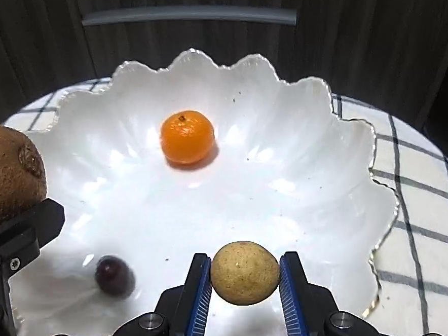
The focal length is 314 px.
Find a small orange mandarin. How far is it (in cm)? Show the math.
Position in the image: (188, 136)
Edge pixels: (160, 145), (214, 134)
Size in pixels = sqrt((214 - 160)^2 + (145 - 134)^2) = 55 px
Actual size ≈ 4.7 cm
Depth = focal length * actual size / size in pixels = 314 * 4.7 / 55 = 26.8 cm
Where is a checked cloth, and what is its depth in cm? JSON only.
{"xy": [433, 236], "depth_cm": 23.3}
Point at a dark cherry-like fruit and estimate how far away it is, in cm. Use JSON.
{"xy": [114, 276], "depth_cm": 18.7}
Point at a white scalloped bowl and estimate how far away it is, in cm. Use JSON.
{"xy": [291, 155], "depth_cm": 26.0}
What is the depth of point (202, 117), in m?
0.258
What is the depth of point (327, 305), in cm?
8.4
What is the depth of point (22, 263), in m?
0.094
